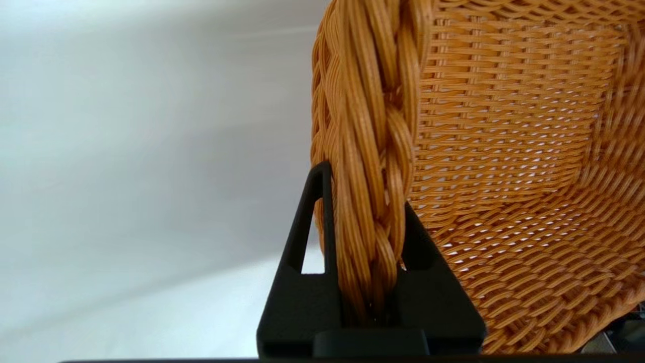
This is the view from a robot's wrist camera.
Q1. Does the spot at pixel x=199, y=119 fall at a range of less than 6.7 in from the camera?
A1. no

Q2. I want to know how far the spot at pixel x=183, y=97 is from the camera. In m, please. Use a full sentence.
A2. From the viewpoint of this photo, the spot at pixel x=183, y=97 is 0.209 m away.

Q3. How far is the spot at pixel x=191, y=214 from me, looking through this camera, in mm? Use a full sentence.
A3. The estimated depth of the spot at pixel x=191, y=214 from the camera is 246 mm.

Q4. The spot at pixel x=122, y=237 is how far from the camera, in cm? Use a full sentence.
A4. From the viewpoint of this photo, the spot at pixel x=122, y=237 is 23.3 cm away.

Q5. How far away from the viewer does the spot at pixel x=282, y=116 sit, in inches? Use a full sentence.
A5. From where the picture was taken, the spot at pixel x=282, y=116 is about 9.6 in away.

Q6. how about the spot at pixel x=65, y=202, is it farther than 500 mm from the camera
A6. no

